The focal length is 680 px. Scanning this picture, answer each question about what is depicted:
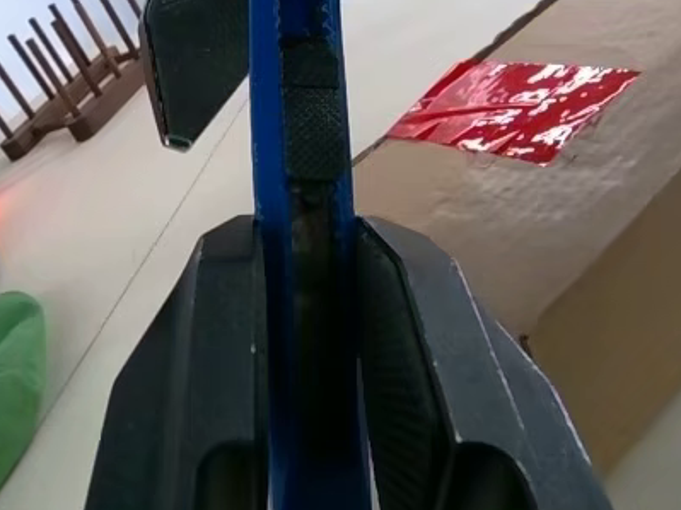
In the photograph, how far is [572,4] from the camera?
9.36 inches

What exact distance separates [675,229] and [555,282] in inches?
1.44

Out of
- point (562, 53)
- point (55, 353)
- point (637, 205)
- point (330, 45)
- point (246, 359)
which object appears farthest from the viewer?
point (55, 353)

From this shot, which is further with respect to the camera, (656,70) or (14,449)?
(14,449)

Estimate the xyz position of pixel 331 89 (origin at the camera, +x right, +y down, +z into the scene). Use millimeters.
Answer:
(-1, -25, 99)

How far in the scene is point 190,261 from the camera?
3.13 inches

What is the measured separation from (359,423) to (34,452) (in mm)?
250

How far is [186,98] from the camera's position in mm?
161

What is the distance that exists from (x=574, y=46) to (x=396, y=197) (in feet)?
0.258

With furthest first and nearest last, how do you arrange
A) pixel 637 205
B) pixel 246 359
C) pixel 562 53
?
pixel 562 53 → pixel 637 205 → pixel 246 359

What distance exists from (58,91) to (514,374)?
0.752 m

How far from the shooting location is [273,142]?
95mm

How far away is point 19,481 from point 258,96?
0.818ft

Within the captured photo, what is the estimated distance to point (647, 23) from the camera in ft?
0.670

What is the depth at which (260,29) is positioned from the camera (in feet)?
0.329

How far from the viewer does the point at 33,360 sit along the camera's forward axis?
30.0cm

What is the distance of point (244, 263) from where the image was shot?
7.5 centimetres

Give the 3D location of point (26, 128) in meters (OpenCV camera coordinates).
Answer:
(-0.342, -0.137, 0.694)

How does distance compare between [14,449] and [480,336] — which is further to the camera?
[14,449]

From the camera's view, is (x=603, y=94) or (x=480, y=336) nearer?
(x=480, y=336)

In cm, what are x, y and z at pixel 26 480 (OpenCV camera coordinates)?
(-13.2, 9.5, 27.8)

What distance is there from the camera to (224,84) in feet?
0.543
